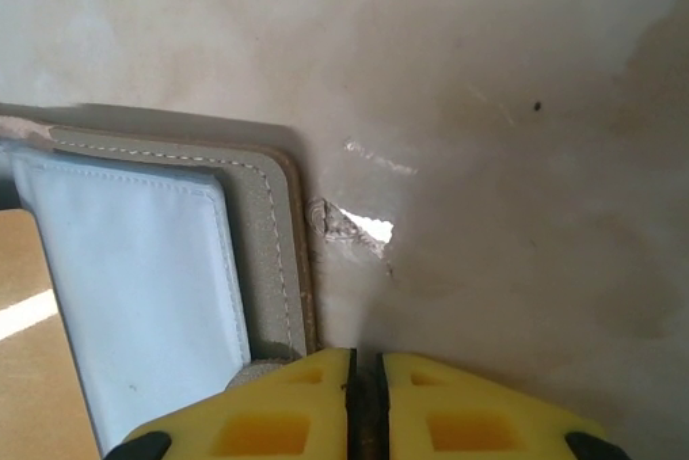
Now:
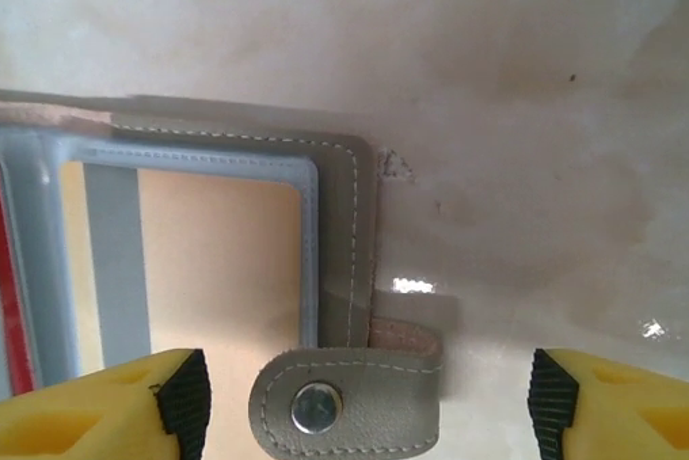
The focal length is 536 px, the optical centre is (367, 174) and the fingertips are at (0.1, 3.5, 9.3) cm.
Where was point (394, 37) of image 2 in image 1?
[309, 64]
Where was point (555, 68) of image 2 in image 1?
[513, 93]
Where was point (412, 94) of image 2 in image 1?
[341, 133]
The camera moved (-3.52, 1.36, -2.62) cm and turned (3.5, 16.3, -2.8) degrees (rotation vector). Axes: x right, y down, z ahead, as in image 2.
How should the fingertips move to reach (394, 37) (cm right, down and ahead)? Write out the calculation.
Same point in image 1: (309, 64)
Lens distortion: small
Without the rotation = (309, 64) rotated by (-3.5, -16.3, 2.8) degrees = (152, 84)
Shift in x = 152 - 394 = -242 px
Pixels from centre = 152 - 367 = -215 px
Depth = (focal length * move right - pixels from centre * move ahead) / shift = (536 * (-3.52) - (-215) * (-2.62)) / (-242) = (-1886.72 - 563.3) / (-242) = -2450.02 / (-242) = 10.1 cm
Right of the camera = (x - centre x) * depth / focal length = (394 - 367) * 10.1 / 536 = 0.5 cm
Down from the camera = (y - centre y) * depth / focal length = (37 - 174) * 10.1 / 536 = -2.6 cm
Offset = (right, down, depth) - fingertips = (0.5, -2.6, 10.1) - (0.1, 3.5, 9.3) = (0.4, -6.1, 0.8) cm
Would closing now pinch that exact spot? no
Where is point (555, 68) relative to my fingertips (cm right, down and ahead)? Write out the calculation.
Same point in image 1: (513, 93)
Lens distortion: small
Without the rotation = (513, 93) rotated by (-3.5, -16.3, 2.8) degrees = (359, 132)
Shift in x = 359 - 555 = -196 px
Pixels from centre = 359 - 367 = -8 px
Depth = (focal length * move right - pixels from centre * move ahead) / shift = (536 * (-3.52) - (-8) * (-2.62)) / (-196) = (-1886.72 - 20.96) / (-196) = -1907.68 / (-196) = 9.7 cm
Right of the camera = (x - centre x) * depth / focal length = (555 - 367) * 9.7 / 536 = 3.4 cm
Down from the camera = (y - centre y) * depth / focal length = (68 - 174) * 9.7 / 536 = -1.9 cm
Offset = (right, down, depth) - fingertips = (3.4, -1.9, 9.7) - (0.1, 3.5, 9.3) = (3.3, -5.4, 0.4) cm
Would closing now pinch that exact spot? no
